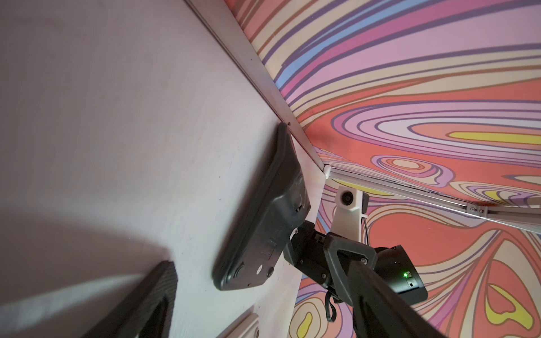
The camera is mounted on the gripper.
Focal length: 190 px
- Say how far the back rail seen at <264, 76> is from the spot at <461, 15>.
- ~126 millimetres
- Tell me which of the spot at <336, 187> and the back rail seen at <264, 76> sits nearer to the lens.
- the back rail seen at <264, 76>
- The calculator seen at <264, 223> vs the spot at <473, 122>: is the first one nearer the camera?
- yes
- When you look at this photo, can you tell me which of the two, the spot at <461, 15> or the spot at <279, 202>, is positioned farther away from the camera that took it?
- the spot at <279, 202>
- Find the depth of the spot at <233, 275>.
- ~145 millimetres
